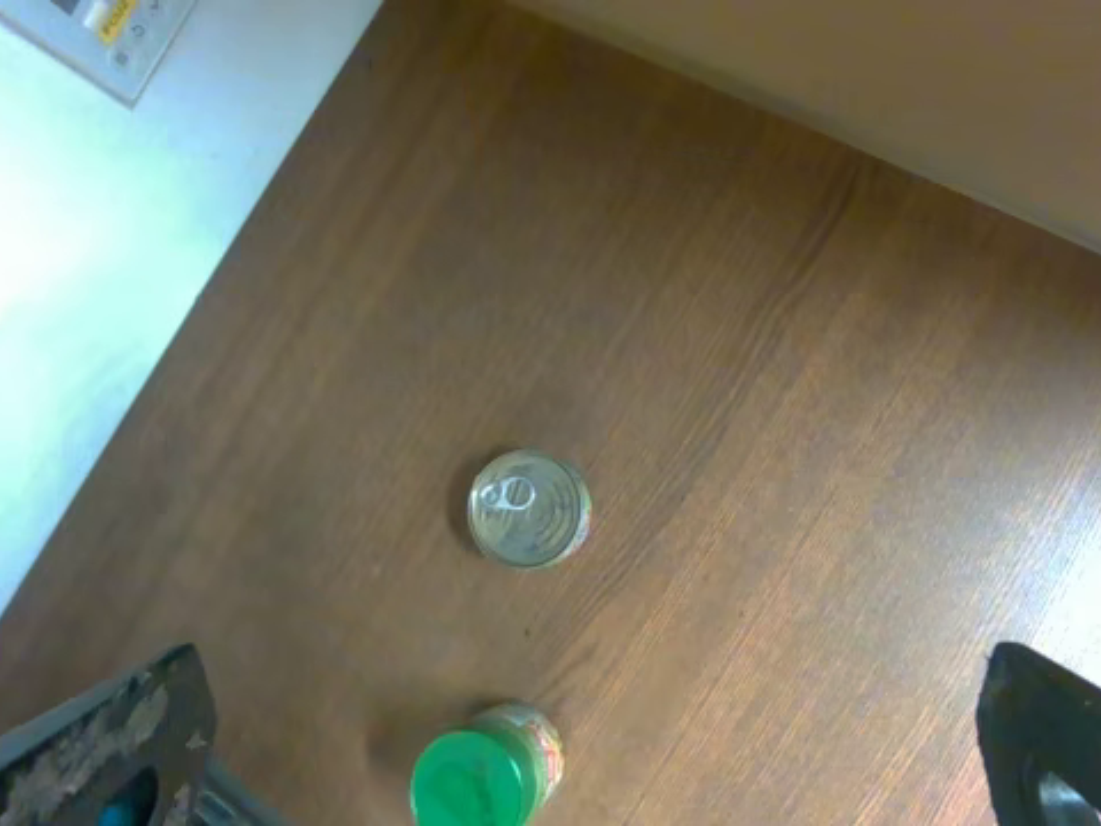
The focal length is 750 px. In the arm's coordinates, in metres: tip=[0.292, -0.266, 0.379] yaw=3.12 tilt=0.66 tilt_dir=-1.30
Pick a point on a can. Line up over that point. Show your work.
Can: at (528, 505)
Spot straight below the gripper: (737, 584)
Gap right in the image ≈ -0.128 m
Gap up in the image ≈ 0.048 m
Image right, in the arm's axes = (cos(yaw), sin(yaw)) = (cos(3.12), sin(3.12)) = (-1.000, 0.022)
Image up, in the arm's axes = (-sin(yaw), cos(yaw)) = (-0.022, -1.000)
Move = gap right · image right + gap up · image up = -0.128 · (-1.000, 0.022) + 0.048 · (-0.022, -1.000) = (0.127, -0.051) m
Goal = tip + move = (0.292, -0.266) + (0.127, -0.051) = (0.419, -0.317) m
Length of the move = √(0.127² + (-0.051)²) = 0.137 m
Lined up already (within 0.02 m)? 0.137 ≥ 0.02, so no
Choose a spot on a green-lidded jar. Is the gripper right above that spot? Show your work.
Green-lidded jar: at (487, 769)
Spot straight below the gripper: (737, 584)
Gap right in the image ≈ -0.132 m
Gap up in the image ≈ -0.096 m
Image right, in the arm's axes = (cos(yaw), sin(yaw)) = (cos(3.12), sin(3.12)) = (-1.000, 0.022)
Image up, in the arm's axes = (-sin(yaw), cos(yaw)) = (-0.022, -1.000)
Move = gap right · image right + gap up · image up = -0.132 · (-1.000, 0.022) + (-0.096) · (-0.022, -1.000) = (0.134, 0.093) m
Goal = tip + move = (0.292, -0.266) + (0.134, 0.093) = (0.426, -0.173) m
Length of the move = √(0.134² + 0.093²) = 0.163 m
Lined up (within 0.02 m)? 0.163 ≥ 0.02, so no
